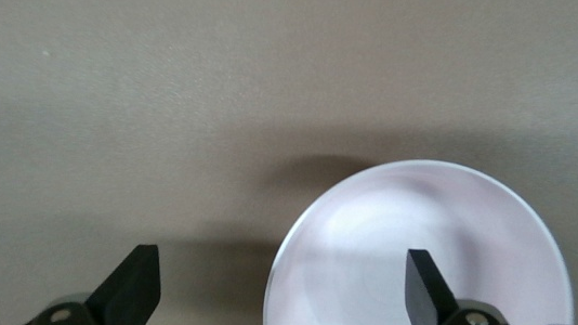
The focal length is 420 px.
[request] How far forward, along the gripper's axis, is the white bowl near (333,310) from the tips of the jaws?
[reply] 0.024 m
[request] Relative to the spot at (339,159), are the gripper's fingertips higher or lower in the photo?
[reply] lower
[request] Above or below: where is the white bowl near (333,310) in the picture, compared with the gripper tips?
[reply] below
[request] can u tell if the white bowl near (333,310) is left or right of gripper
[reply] right
